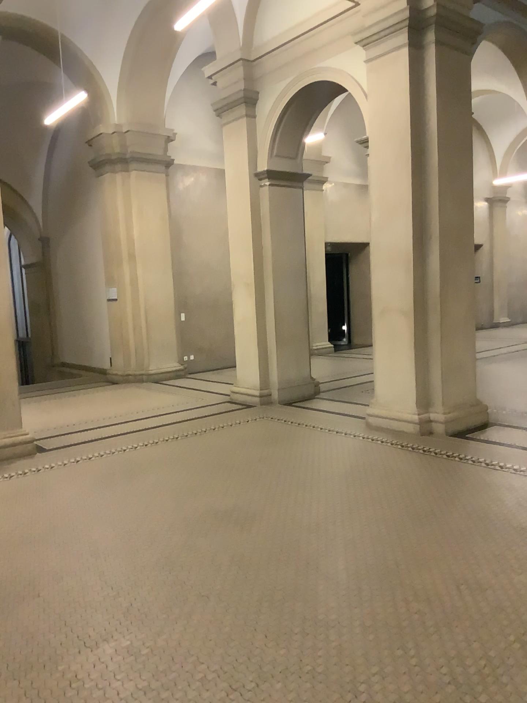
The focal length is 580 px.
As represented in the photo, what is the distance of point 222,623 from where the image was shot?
2.77m

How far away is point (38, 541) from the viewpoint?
382 centimetres

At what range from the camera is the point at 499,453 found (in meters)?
5.00

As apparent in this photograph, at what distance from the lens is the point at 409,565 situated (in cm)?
321

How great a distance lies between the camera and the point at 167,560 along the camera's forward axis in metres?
3.45

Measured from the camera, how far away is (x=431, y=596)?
2896 mm

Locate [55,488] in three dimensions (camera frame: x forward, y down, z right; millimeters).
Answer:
(4789, 1191, -1704)

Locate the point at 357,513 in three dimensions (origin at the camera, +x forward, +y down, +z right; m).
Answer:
(3.99, 1.16, 0.65)

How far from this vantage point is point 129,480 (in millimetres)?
4895

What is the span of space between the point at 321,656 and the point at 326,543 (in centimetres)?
107

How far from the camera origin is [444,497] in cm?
420

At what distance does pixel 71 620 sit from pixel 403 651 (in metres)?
1.59

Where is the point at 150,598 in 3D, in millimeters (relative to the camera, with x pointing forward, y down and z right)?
(3033, 1325, -579)

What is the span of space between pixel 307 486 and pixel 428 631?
2009 millimetres

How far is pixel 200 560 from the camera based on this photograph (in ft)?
11.2
